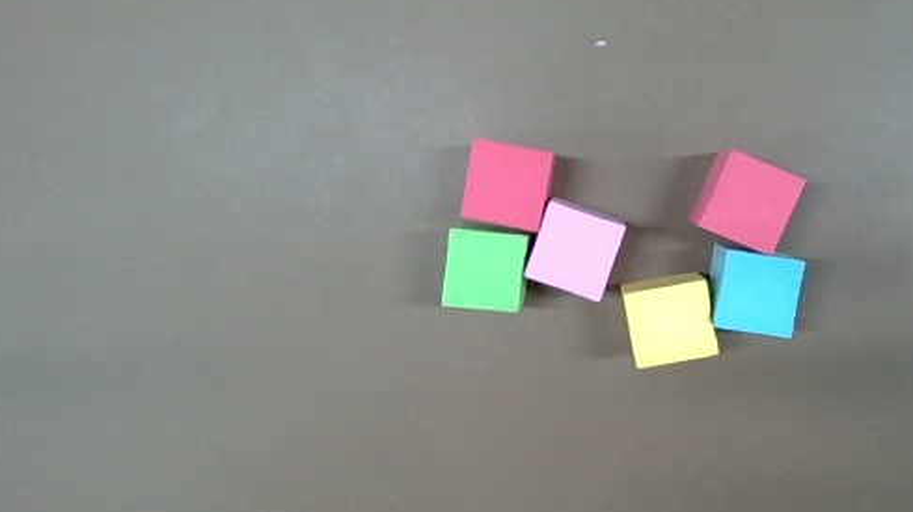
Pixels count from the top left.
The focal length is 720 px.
If this photo were turned upside down, which would then appear lower in it: the pink block @ (746, 203) or the yellow block @ (667, 309)? the pink block
Assuming grippers parked at each side edge of the image and the closer one picks things up, will the right gripper pick up the yellow block @ (667, 309)? yes
If the arm adds an item to the left end of the row formed by the blue block @ (759, 287) and the green cube @ (485, 259), which one does it go next to, the blue block @ (759, 287) or the green cube @ (485, 259)? the green cube
